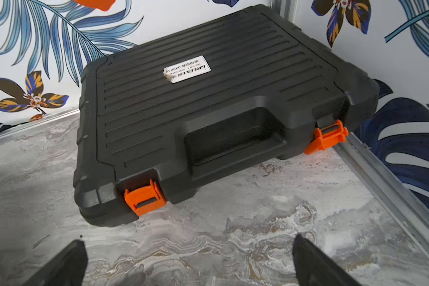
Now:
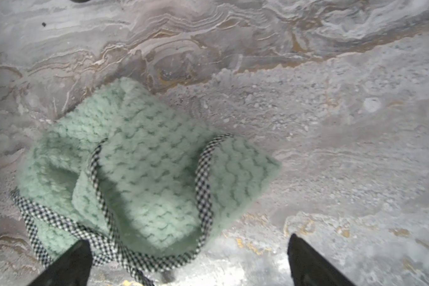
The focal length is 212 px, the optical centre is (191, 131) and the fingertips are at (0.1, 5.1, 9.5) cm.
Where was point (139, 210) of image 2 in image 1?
out of view
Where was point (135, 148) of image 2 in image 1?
out of view
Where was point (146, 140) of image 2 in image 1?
out of view
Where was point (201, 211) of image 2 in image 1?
out of view
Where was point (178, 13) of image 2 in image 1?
[172, 239]
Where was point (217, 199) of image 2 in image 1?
out of view
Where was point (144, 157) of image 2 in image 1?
out of view
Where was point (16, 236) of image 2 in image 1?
out of view
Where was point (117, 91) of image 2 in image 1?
out of view
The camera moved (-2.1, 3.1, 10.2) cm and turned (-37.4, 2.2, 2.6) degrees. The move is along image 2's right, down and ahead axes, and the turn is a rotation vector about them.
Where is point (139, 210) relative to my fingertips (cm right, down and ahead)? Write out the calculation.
Same point in image 1: out of view, so can't triangulate
Estimated depth ≈ 13.5 cm
Right of the camera ≈ -3.3 cm
Down from the camera ≈ 4.7 cm
From the fingertips = (right, down, depth) − fingertips = (-3.3, 4.7, 13.5) − (0.1, 5.1, 9.5) = (-3.4, -0.4, 4.0) cm
Between the fingers? no
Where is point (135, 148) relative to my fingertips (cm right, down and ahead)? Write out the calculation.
Same point in image 1: out of view, so can't triangulate
Estimated depth ≈ 12.7 cm
Right of the camera = (x − centre x) × depth ÷ focal length = (135 − 191) × 12.7 ÷ 212 = -3.4 cm
Down from the camera = (y − centre y) × depth ÷ focal length = (148 − 131) × 12.7 ÷ 212 = 1.0 cm
From the fingertips = (right, down, depth) − fingertips = (-3.4, 1.0, 12.7) − (0.1, 5.1, 9.5) = (-3.5, -4.1, 3.2) cm
Between the fingers? no
